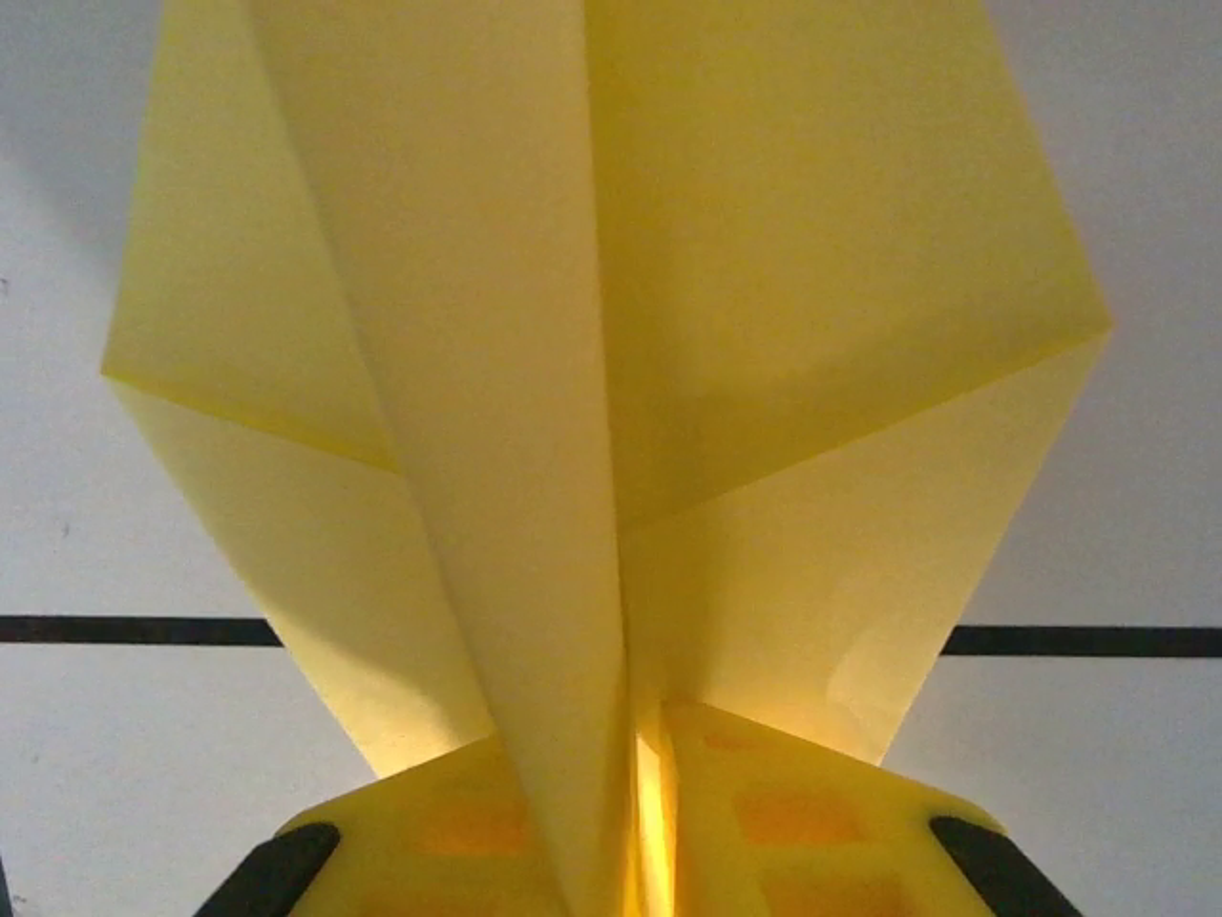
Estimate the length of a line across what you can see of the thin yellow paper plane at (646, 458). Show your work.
Physical size ≈ 10.3 cm
Opposite edges: (161, 458), (1041, 458)
Apparent size = 1041 − 161 = 880 px
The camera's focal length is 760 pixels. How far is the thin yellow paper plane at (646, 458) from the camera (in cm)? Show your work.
Distance from the camera = focal length × physical size / apparent size = 760 × 10.3 / 880 = 8.9 cm
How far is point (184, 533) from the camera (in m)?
0.09
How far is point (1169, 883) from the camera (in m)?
0.10
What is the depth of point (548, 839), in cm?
6.1
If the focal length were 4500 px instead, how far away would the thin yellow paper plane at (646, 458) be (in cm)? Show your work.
Distance from the camera = focal length × physical size / apparent size = 4500 × 10.3 / 880 = 52.7 cm
